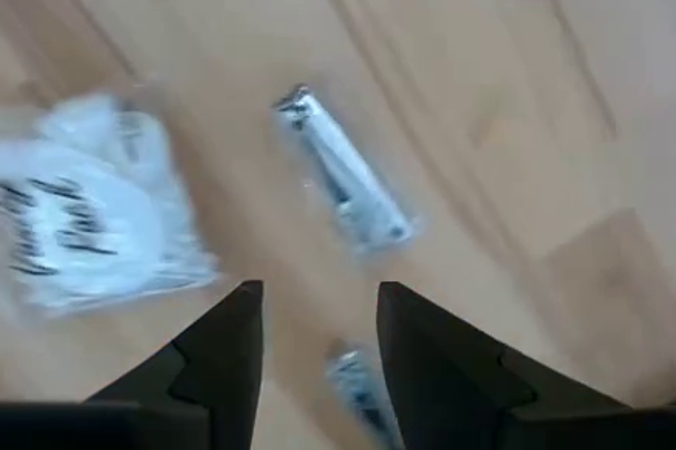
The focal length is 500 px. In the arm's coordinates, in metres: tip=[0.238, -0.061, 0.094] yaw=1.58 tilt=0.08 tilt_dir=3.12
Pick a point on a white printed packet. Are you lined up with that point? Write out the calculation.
White printed packet: pixel (59, 184)
Spot straight below the gripper: (299, 188)
Gap right in the image ≈ -0.090 m
Gap up in the image ≈ 0.008 m
Image right, in the arm's axes = (cos(yaw), sin(yaw)) = (cos(1.58), sin(1.58)) = (-0.009, 1.000)
Image up, in the arm's axes = (-sin(yaw), cos(yaw)) = (-1.000, -0.009)
Move = gap right * image right + gap up * image up = -0.090 * (-0.009, 1.000) + 0.008 * (-1.000, -0.009) = (-0.007, -0.090) m
New position = tip + move = (0.238, -0.061) + (-0.007, -0.090) = (0.231, -0.151) m
Distance to move = sqrt((-0.007)^2 + (-0.090)^2) = 0.090 m
Lined up (within 0.02 m)? 0.090 >= 0.02, so no
